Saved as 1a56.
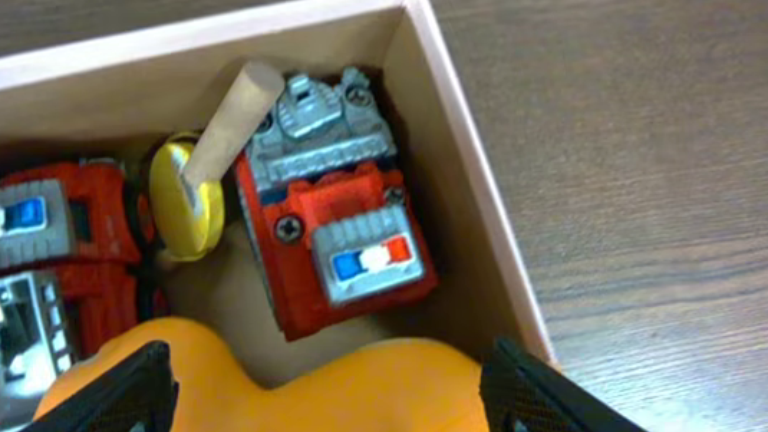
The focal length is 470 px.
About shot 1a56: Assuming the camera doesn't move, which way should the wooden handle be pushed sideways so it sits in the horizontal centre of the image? right
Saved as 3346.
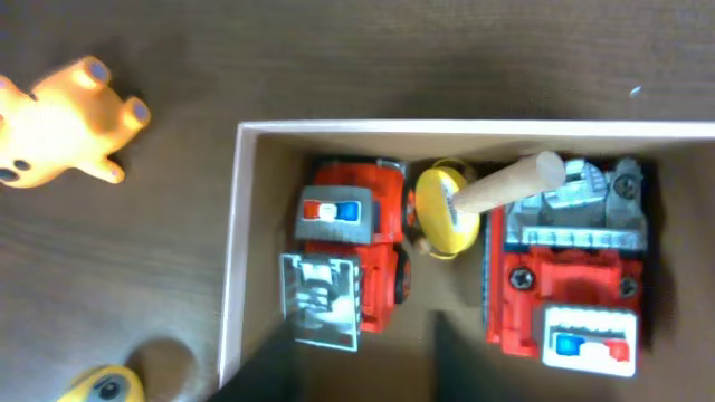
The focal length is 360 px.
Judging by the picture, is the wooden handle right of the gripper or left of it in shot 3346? right
